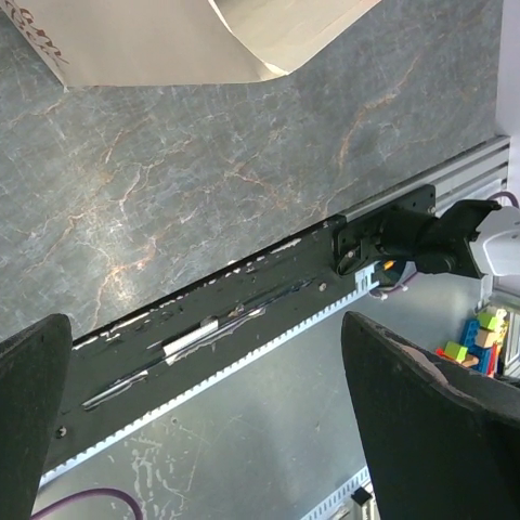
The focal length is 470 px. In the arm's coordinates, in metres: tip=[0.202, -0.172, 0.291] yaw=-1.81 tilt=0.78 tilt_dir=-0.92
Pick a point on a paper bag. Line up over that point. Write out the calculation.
Paper bag: pixel (108, 42)
Spot straight below the gripper: (21, 197)
Gap right in the image ≈ 0.025 m
Gap up in the image ≈ 0.099 m
Image right, in the arm's axes = (cos(yaw), sin(yaw)) = (cos(-1.81), sin(-1.81)) = (-0.237, -0.972)
Image up, in the arm's axes = (-sin(yaw), cos(yaw)) = (0.972, -0.237)
Move = gap right × image right + gap up × image up = 0.025 × (-0.237, -0.972) + 0.099 × (0.972, -0.237) = (0.090, -0.048) m
New position = tip + move = (0.202, -0.172) + (0.090, -0.048) = (0.292, -0.220) m
Distance to move = √(0.090² + (-0.048)²) = 0.102 m
Lined up to begin with (within 0.02 m)? 0.102 ≥ 0.02, so no
